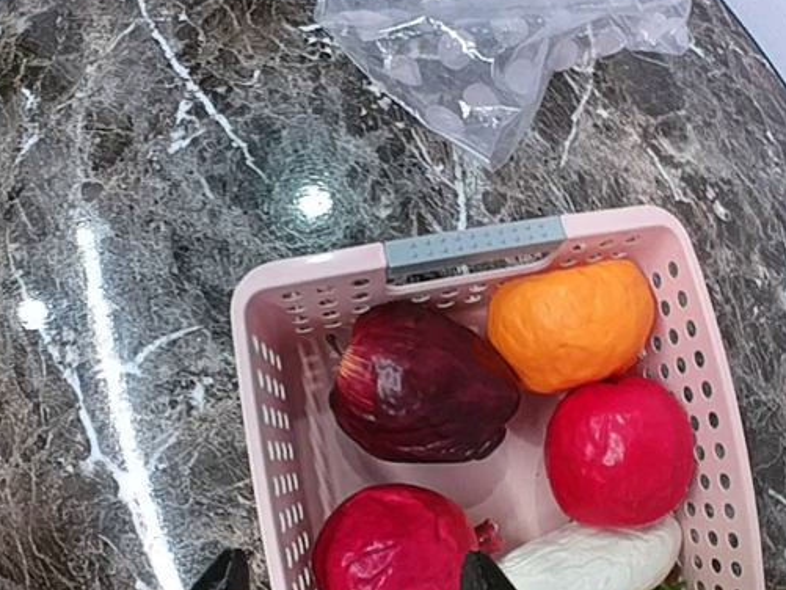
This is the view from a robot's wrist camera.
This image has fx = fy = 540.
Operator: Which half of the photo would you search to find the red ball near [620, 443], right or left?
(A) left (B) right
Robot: B
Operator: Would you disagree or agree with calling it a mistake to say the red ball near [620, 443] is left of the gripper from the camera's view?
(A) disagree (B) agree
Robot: B
